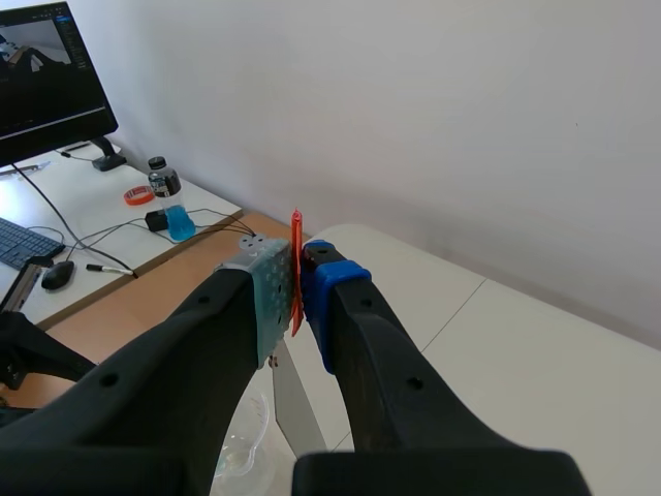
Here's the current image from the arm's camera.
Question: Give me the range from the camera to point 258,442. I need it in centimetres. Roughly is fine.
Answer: Roughly 32 centimetres.

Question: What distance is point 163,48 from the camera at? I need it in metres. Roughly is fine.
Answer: Roughly 1.07 metres from the viewpoint.

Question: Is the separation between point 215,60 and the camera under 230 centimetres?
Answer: Yes.

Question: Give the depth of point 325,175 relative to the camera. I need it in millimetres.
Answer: Approximately 896 millimetres.

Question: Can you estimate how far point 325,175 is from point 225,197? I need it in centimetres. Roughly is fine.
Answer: I get 49 centimetres.

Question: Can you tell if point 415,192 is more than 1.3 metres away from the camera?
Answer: No.

